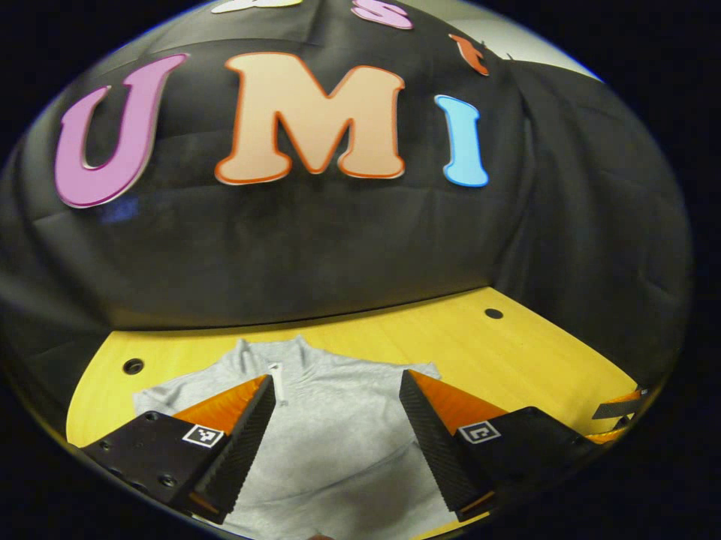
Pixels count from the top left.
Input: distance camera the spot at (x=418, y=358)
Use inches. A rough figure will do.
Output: ~16in
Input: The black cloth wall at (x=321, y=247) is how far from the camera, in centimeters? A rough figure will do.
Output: ~45cm
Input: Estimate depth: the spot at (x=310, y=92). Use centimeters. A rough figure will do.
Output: ~31cm
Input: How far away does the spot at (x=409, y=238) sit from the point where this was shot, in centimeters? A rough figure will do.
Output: ~51cm
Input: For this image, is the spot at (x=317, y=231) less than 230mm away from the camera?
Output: No
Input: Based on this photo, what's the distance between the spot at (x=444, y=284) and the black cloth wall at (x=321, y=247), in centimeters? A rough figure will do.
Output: ~35cm
